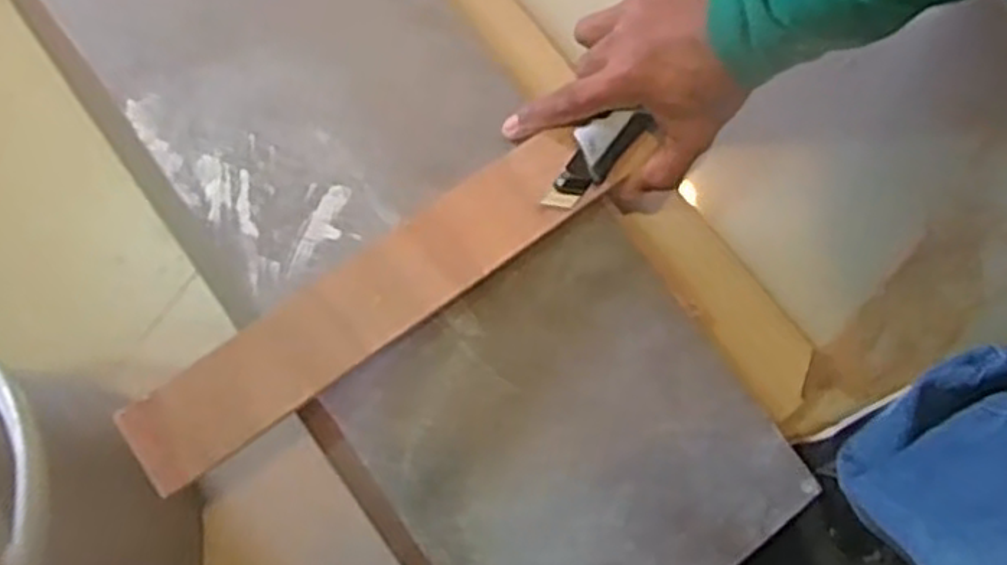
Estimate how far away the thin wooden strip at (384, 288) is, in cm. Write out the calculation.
Endpoints: (146, 475), (645, 136)
Real size ~ 36.3 cm
Size in the image = sqrt((645 - 146)**2 + (475 - 136)**2) = 603 px
Focal length ~ 960 px
Depth = focal length * real size / size in the image = 960 * 36.3 / 603 = 57.8 cm
